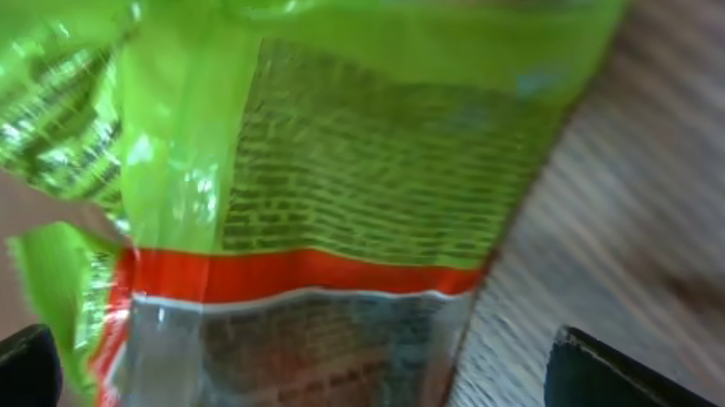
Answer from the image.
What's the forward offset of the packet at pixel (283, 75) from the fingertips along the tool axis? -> 1.5 cm
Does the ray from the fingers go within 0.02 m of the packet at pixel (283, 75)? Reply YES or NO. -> NO
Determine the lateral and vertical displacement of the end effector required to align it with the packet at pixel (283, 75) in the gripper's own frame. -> left: 0.3 cm / up: 4.7 cm
